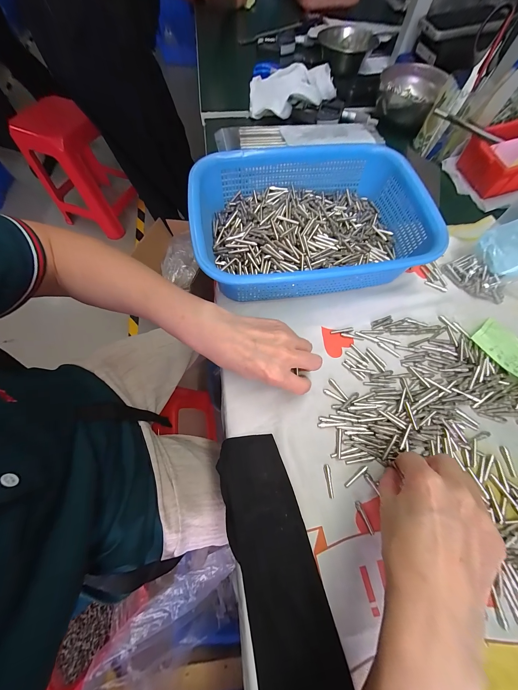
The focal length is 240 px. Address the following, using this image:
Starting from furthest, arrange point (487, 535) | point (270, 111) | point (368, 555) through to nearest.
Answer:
point (270, 111) > point (368, 555) > point (487, 535)

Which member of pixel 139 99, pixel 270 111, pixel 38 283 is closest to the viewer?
pixel 38 283

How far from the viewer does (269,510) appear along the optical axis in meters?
0.23

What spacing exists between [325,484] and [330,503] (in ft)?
0.05

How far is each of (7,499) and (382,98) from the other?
28.94 inches

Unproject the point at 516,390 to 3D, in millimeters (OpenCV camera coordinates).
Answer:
(295, 52, 272)

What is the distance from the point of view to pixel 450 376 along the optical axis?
27.8 centimetres

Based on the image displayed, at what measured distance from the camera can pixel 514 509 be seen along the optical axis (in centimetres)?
23.0

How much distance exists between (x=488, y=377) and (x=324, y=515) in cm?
24.1

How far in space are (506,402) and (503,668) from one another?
0.23 m

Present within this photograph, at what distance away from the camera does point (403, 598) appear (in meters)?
0.14

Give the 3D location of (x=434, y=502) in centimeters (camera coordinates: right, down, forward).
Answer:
(12.0, 10.8, 16.3)

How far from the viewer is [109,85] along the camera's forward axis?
0.67 m

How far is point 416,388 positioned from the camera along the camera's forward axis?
272 millimetres

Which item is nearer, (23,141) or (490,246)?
(490,246)

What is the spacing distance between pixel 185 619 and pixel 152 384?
2.177ft

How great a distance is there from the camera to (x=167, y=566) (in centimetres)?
36.2

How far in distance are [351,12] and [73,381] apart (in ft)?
3.89

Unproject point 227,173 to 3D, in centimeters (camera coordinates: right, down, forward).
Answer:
(-4.3, -23.4, 32.5)

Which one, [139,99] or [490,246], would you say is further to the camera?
[139,99]

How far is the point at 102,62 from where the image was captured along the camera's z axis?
0.62 meters

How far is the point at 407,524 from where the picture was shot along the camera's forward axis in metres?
0.16

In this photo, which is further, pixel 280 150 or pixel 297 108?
pixel 297 108
